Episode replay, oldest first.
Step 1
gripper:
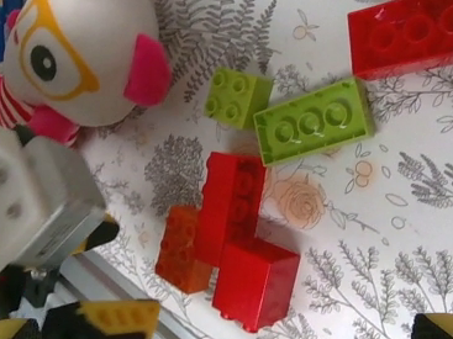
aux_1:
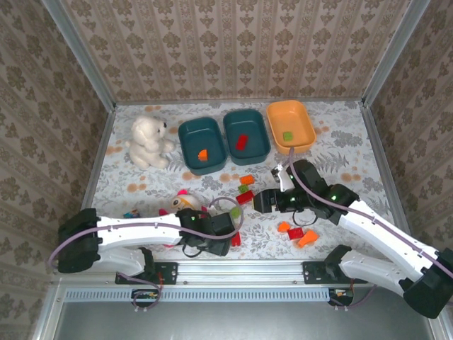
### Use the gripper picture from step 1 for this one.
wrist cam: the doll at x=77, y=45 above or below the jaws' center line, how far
Up 1.0 centimeters

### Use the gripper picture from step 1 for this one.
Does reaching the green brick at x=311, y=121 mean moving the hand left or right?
Right

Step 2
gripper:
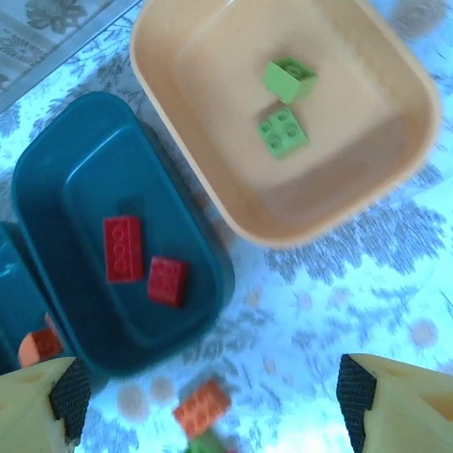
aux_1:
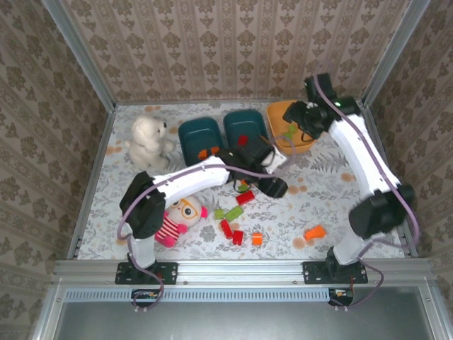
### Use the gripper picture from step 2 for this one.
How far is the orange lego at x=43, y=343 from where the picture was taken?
42.1 centimeters

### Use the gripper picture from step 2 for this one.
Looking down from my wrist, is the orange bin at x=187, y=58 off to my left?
Yes

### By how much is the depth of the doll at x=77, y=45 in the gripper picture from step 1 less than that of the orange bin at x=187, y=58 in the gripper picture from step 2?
7.4 centimeters

